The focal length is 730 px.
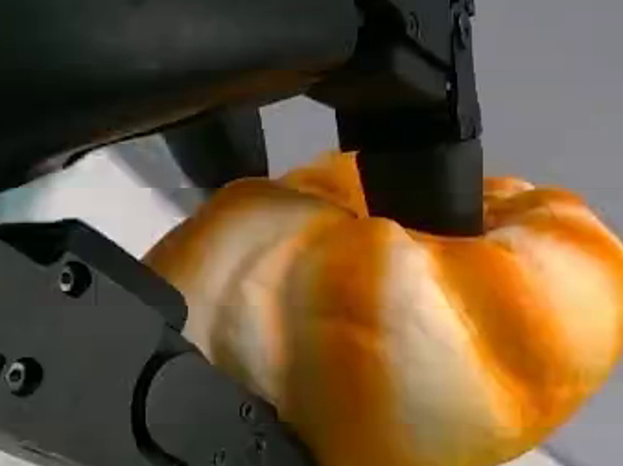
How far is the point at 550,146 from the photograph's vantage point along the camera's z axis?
40.7cm

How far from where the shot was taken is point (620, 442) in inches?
19.52

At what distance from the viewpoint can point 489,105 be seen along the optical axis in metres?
0.40

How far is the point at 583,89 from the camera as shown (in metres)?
0.39

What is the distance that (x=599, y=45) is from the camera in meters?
0.38

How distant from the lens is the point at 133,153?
455 mm

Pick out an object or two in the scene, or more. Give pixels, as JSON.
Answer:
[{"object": "bread", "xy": [404, 330]}]

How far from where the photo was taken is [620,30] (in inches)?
14.57

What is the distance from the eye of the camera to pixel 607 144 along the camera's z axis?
0.40 m
